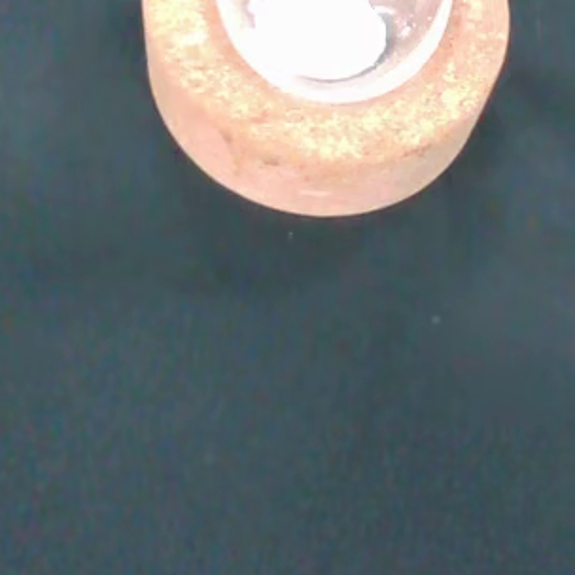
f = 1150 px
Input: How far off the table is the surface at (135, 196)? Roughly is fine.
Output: It's 0 millimetres up.
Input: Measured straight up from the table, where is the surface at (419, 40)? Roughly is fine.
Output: It's 31 millimetres up.
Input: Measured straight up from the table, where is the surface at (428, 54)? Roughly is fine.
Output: Its height is 29 millimetres.
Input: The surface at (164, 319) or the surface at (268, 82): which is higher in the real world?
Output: It's the surface at (268, 82).
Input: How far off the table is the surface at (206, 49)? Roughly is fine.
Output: Its height is 30 millimetres.
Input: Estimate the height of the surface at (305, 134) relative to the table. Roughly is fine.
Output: It's 27 millimetres up.
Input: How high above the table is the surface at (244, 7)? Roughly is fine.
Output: It's 34 millimetres up.
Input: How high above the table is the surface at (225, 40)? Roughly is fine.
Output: It's 31 millimetres up.
